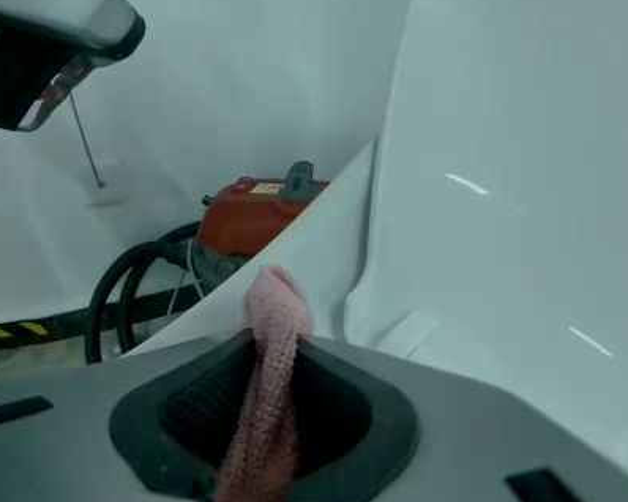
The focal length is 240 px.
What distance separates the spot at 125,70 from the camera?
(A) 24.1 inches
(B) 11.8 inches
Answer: B
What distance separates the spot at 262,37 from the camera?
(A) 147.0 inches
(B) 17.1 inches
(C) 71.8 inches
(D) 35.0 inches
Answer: B
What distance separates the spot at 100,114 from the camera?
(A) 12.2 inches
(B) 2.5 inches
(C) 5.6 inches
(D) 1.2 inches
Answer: A
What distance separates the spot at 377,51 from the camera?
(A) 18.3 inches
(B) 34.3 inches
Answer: A
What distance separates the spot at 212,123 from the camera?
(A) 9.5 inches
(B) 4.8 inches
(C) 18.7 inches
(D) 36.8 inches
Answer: C
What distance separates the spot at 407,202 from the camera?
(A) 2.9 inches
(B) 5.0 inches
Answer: B
